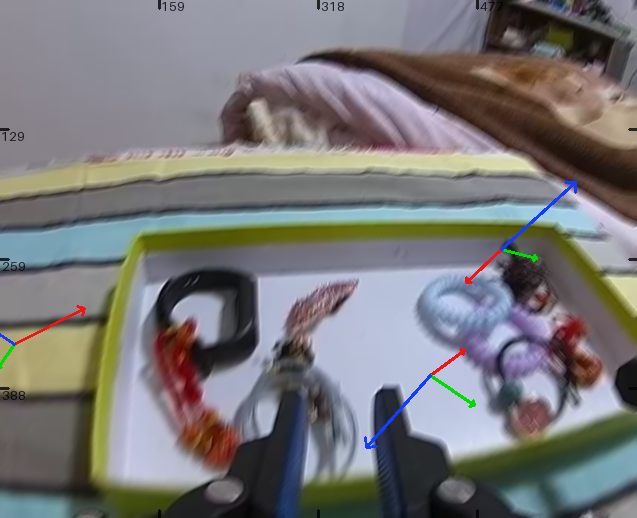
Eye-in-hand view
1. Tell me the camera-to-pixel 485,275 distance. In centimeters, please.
Approximately 29.0 centimeters.
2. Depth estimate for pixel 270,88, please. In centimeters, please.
Approximately 66.4 centimeters.
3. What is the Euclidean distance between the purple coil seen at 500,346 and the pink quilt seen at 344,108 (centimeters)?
Approximately 45.5 centimeters.
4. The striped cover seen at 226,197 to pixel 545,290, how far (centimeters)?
Approximately 23.5 centimeters.
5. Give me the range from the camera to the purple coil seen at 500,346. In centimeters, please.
Approximately 23.7 centimeters.
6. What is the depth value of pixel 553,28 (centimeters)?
Approximately 198.6 centimeters.
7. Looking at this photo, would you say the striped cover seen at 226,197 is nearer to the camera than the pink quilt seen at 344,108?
Yes.
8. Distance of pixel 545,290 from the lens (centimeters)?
Approximately 26.9 centimeters.
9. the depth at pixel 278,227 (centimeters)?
Approximately 25.8 centimeters.
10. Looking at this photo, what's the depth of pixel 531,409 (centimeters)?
Approximately 19.4 centimeters.
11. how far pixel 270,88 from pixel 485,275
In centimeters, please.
Approximately 49.8 centimeters.
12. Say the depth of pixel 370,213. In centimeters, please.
Approximately 33.8 centimeters.
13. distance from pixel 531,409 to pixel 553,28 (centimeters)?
Approximately 250.4 centimeters.
